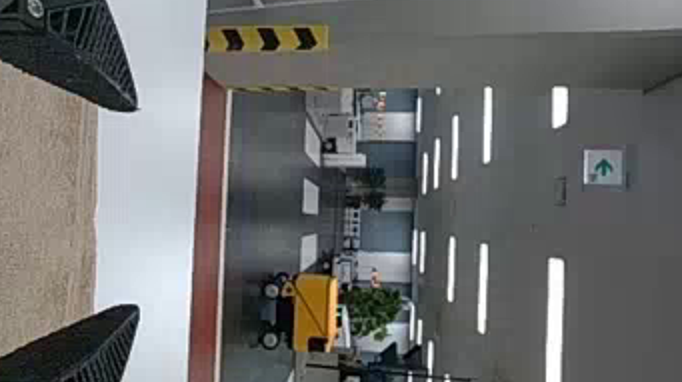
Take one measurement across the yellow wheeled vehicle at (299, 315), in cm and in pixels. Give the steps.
Actual size ≈ 73.6 cm
Opposite edges: (299, 275), (299, 351)
Size in the image = 351 − 275 = 76 px
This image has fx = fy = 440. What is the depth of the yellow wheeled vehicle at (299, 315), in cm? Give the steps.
Depth = focal length × actual size ÷ size in the image = 440 × 73.6 ÷ 76 = 426.1 cm
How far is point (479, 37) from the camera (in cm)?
204.1
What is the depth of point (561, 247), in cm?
374.0
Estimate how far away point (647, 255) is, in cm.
256.3
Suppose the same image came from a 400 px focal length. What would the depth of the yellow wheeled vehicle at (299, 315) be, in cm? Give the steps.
Depth = focal length × actual size ÷ size in the image = 400 × 73.6 ÷ 76 = 387.4 cm
